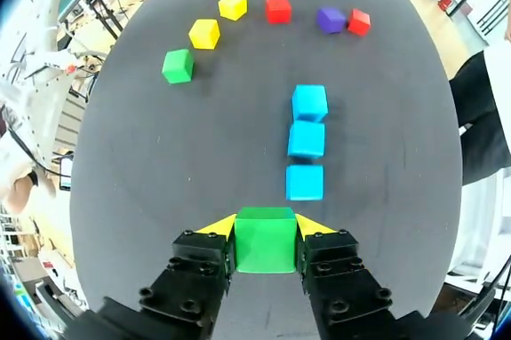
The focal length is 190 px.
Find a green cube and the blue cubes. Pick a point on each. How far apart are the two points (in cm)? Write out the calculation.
Green cube: at (265, 245), depth ≈ 7.7 cm
Blue cubes: at (307, 140), depth ≈ 17.0 cm
Gap in the image plane ≈ 6.2 cm
Depth gap = 17.0 − 7.7 = 9.3 cm
Total distance = √(gap in the image plane² + depth gap²) = √(6.2² + 9.3²) = 11.2 cm
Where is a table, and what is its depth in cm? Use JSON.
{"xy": [179, 165], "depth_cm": 18.7}
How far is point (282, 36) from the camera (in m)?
0.226
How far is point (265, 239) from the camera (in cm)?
7.8
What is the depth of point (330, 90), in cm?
21.3
